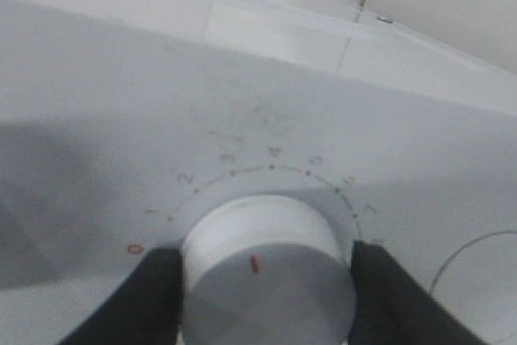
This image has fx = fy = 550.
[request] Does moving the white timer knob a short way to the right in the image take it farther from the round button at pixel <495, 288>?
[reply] no
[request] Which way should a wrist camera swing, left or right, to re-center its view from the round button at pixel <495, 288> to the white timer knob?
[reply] left
